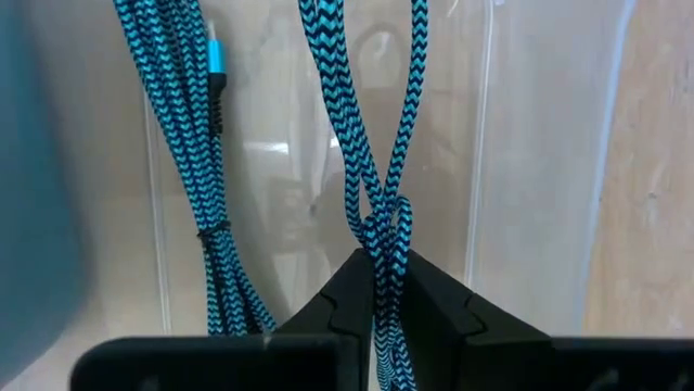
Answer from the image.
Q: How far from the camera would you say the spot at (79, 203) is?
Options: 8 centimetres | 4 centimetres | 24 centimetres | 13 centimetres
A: 13 centimetres
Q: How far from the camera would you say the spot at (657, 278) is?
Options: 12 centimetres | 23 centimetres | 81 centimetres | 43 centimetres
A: 12 centimetres
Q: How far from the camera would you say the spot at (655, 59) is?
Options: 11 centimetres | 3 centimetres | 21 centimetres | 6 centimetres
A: 11 centimetres
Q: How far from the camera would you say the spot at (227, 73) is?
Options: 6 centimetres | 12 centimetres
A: 12 centimetres
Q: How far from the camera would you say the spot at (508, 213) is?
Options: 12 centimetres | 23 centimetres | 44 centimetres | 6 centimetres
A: 12 centimetres
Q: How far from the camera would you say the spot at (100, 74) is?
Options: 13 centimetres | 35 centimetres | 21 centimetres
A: 13 centimetres
